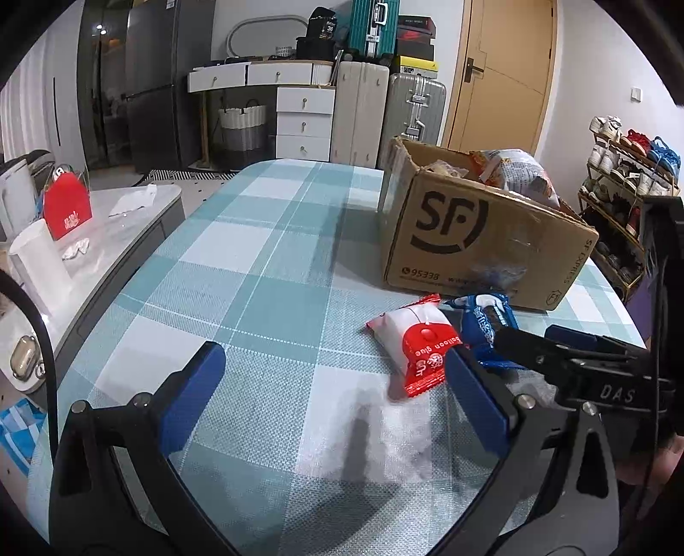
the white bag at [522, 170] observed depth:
19.2 cm
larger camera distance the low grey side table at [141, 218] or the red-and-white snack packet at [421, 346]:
the low grey side table
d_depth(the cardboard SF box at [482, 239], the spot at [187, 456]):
7.6 cm
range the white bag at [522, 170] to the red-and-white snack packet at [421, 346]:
19.2 cm
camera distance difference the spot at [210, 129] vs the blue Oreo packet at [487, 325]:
143.1 cm
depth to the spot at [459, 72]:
149.2 cm
